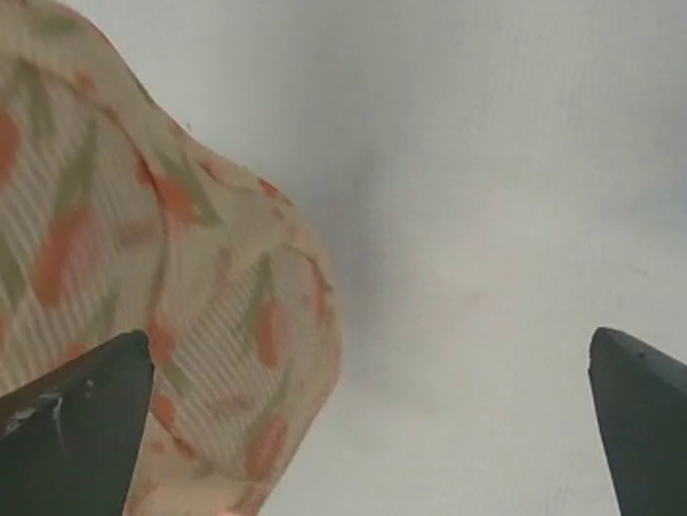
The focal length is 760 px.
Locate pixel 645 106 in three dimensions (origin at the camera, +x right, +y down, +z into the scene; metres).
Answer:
(0.124, -0.062, 0.307)

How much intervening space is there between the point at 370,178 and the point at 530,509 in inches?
7.52

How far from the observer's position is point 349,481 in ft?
1.532

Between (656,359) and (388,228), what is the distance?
28.8 cm

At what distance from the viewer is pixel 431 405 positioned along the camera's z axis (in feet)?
1.354

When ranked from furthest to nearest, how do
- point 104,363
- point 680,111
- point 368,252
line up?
point 368,252 → point 680,111 → point 104,363

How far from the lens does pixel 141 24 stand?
0.503 meters

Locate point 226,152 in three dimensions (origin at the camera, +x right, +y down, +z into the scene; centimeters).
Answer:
(-7.2, -6.5, 47.6)

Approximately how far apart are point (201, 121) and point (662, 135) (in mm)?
287

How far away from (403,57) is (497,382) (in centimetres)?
17.0

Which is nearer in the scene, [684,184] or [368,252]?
[684,184]

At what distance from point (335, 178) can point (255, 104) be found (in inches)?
2.84

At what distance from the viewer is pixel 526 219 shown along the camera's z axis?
1.156ft

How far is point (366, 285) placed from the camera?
42.4cm

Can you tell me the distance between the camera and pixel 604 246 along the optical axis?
0.330 meters

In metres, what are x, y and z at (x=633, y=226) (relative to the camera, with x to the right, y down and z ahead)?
(0.125, -0.013, 0.320)

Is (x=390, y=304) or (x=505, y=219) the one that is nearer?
(x=505, y=219)

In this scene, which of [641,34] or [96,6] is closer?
[641,34]

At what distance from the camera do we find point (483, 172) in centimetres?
36.2

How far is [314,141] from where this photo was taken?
42.7cm

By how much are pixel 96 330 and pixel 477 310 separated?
21.6 centimetres

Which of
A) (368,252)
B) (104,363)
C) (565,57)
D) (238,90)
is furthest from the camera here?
(238,90)

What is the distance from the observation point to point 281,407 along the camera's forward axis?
0.280 m
